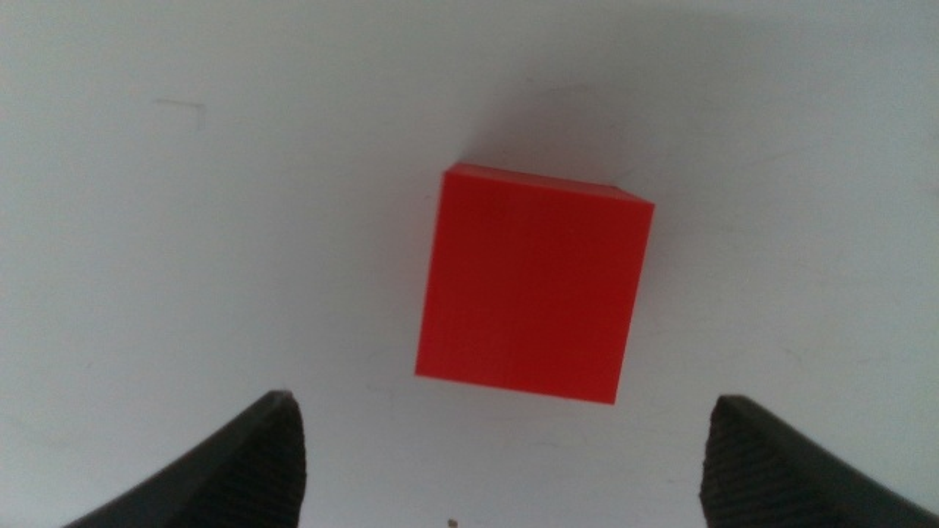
the red cube near 539,239 in-plane gripper correction - right: 10 millimeters / up: 25 millimeters
fingertips to the red cube near 539,239 along approach axis - 43 millimeters
